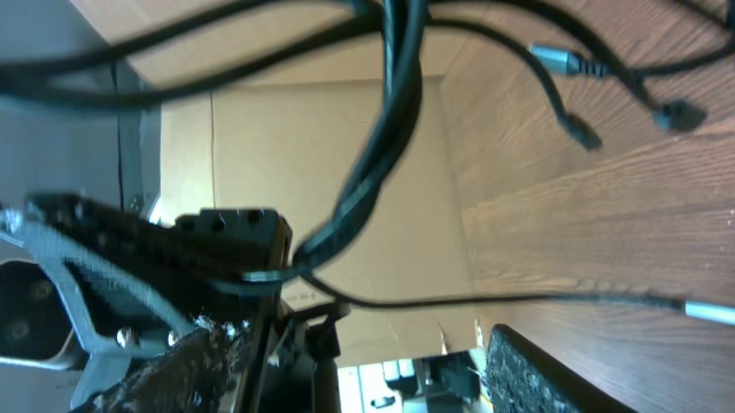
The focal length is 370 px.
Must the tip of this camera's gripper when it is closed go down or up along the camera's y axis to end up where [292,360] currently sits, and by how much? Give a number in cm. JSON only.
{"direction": "down", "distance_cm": 5.7}

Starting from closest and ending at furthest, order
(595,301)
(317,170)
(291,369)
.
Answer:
(291,369)
(595,301)
(317,170)

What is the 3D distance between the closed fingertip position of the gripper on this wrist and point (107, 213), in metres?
0.080

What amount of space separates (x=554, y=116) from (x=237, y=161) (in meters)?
0.817

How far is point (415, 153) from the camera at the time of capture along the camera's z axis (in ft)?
3.499

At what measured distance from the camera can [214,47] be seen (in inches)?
32.76

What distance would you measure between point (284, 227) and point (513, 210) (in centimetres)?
65.1

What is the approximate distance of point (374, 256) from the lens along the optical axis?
1014 millimetres

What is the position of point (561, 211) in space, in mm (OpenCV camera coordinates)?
(313, 11, 590)

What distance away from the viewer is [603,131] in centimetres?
48.6

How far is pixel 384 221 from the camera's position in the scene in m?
1.032

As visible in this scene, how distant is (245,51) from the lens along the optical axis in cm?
85.3

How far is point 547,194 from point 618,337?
23.6cm

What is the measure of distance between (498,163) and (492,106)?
0.399ft

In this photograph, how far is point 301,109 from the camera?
1.083m

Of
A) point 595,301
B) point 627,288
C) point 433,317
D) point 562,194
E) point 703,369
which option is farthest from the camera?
point 433,317

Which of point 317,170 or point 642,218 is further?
point 317,170

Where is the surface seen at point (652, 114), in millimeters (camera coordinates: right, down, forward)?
(321, -101, 411)

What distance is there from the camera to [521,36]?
644 millimetres

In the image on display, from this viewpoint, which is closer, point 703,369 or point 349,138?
point 703,369

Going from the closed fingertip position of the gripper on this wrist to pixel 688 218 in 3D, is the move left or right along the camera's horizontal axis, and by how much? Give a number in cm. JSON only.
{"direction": "right", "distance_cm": 33.7}

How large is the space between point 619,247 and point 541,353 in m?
0.502

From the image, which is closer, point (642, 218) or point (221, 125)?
point (642, 218)

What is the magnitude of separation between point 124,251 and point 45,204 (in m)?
0.022

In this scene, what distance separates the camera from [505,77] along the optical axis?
2.334 feet

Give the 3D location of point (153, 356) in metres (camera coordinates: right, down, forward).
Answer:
(-0.080, 0.058, 0.141)

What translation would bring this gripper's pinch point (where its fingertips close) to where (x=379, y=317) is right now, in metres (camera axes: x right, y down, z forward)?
(0.040, 0.263, 0.889)
